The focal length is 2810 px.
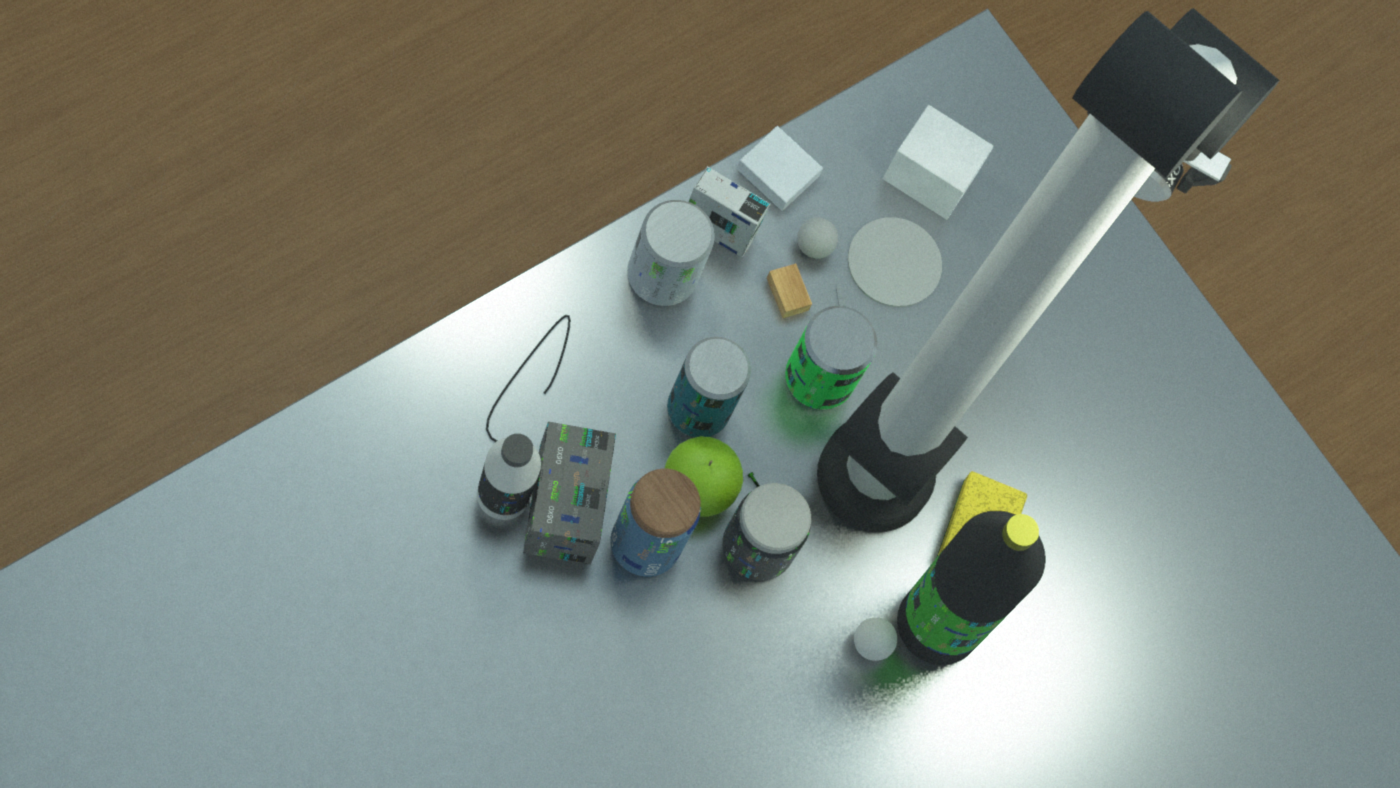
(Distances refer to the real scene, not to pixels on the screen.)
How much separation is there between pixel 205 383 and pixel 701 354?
1.03 m

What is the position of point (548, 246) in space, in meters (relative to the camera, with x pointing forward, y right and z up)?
(3.713, -0.200, 0.195)

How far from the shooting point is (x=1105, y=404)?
9.651 feet

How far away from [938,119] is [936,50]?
0.462ft

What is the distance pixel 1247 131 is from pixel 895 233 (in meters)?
1.15

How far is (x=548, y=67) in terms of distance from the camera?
380.5cm

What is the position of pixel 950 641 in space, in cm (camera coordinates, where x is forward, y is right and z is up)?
(273.3, 24.4, -24.1)

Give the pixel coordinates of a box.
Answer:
(937,162)

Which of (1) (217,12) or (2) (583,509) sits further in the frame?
(1) (217,12)

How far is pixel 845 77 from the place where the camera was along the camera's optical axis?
12.714 feet

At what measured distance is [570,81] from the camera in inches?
149.74

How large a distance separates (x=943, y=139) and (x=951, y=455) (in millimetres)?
383

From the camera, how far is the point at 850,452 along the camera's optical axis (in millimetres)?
2745

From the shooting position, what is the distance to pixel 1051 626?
2845 millimetres

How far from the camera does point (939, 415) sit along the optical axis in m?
2.63

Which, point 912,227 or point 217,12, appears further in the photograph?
point 217,12

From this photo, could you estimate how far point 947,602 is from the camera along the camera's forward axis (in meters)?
2.66

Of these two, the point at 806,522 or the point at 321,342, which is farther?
the point at 321,342
